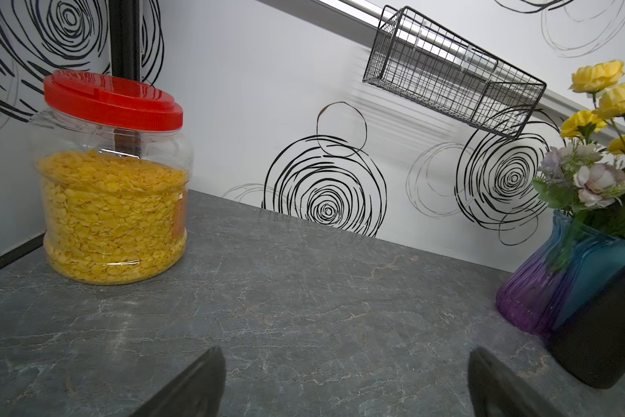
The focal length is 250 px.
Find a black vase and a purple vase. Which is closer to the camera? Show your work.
Black vase: at (615, 340), depth ≈ 40.8 cm
Purple vase: at (533, 297), depth ≈ 49.0 cm
Compare the depths: 40.8 < 49.0
Closer to the camera: black vase
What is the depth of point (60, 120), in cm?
23.3
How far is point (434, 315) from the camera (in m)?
0.451
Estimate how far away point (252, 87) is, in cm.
53.0
